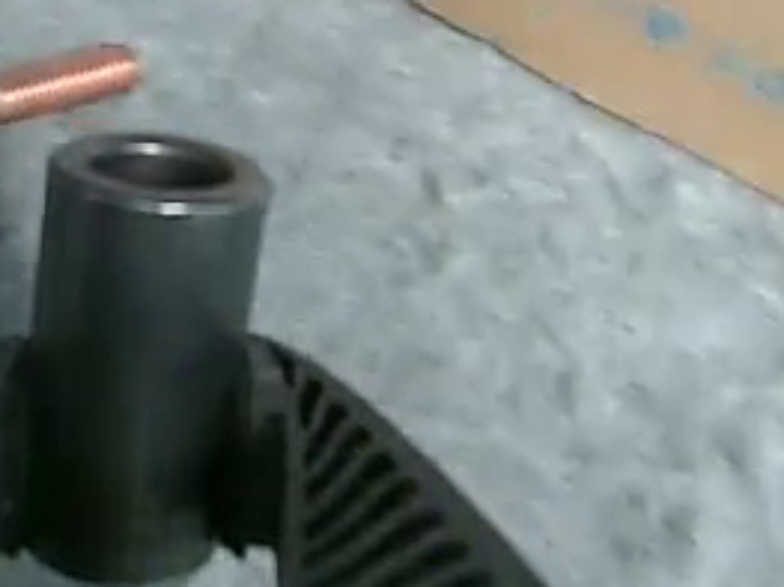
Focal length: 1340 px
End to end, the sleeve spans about 4.0 centimetres.
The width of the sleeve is 1.7 centimetres.
